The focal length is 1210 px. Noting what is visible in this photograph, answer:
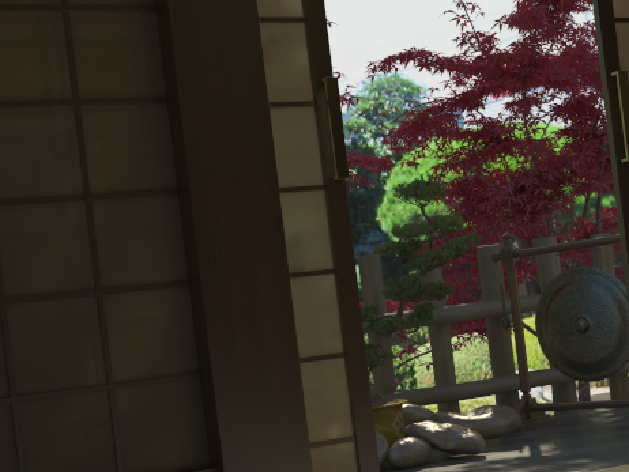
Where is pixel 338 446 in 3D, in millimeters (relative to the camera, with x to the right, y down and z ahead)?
(70, 621, 3523)

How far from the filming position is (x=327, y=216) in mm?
3597

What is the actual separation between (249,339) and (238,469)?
0.35m

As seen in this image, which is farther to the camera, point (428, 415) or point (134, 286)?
point (428, 415)

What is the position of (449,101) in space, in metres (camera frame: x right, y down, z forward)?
(0.99, -0.98, 8.96)

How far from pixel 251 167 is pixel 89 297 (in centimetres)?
56

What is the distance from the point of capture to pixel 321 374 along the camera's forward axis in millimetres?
3527

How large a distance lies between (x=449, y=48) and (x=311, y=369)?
303 inches

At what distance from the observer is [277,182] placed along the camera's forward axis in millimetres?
3311

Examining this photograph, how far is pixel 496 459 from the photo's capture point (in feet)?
17.3

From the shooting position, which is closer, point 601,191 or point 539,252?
point 539,252

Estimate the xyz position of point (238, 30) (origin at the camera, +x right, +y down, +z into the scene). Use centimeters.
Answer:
(-21, -55, 331)

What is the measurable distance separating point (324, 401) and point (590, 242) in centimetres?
300

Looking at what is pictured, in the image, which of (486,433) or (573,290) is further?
(573,290)

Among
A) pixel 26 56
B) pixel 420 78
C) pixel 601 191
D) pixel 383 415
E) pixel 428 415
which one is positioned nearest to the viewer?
pixel 26 56

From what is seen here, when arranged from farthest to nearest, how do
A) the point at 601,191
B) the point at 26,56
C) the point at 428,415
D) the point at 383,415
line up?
the point at 601,191 > the point at 428,415 > the point at 383,415 > the point at 26,56

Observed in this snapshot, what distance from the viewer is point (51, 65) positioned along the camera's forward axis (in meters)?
3.17

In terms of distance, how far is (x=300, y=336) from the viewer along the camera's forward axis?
351 centimetres

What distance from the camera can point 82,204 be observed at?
3156 millimetres

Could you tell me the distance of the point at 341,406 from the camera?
354cm

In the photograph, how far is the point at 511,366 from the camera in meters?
6.93

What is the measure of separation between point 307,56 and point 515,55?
4654 millimetres

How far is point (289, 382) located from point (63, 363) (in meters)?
0.61
